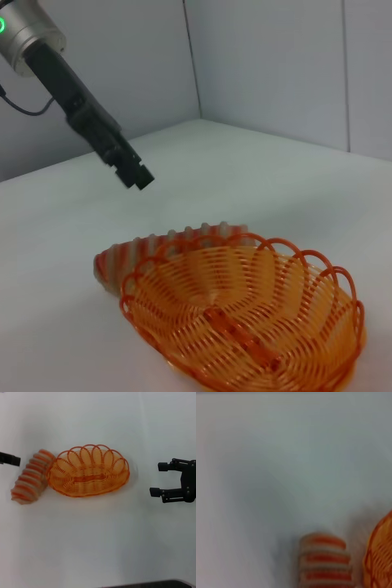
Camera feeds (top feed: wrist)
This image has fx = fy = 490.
> Say which is nearer to the lens: the basket located at (239, 314) or the bread located at (156, 244). Tell me briefly.
the basket
> Estimate the distance from the camera to the spot at pixel (294, 87). Give it in cm. Tell me briefly.
Estimated at 71.8 centimeters.
> Of the spot at pixel (316, 123) and the spot at pixel (270, 223), which sits deeper in the scene? Answer in a sentence.
The spot at pixel (316, 123) is further.
> What's the range from the camera to the spot at pixel (218, 82)? Give it in cm. Answer in a sentence.
I'd estimate 89.4 centimeters.
> What distance separates the spot at pixel (302, 211) from the camera? Give it in cm. Tell me briefly.
Estimated at 53.3 centimeters.
> Depth to the spot at pixel (16, 366), please. Give it in cm. Answer in a sentence.
Its depth is about 37.7 centimeters.
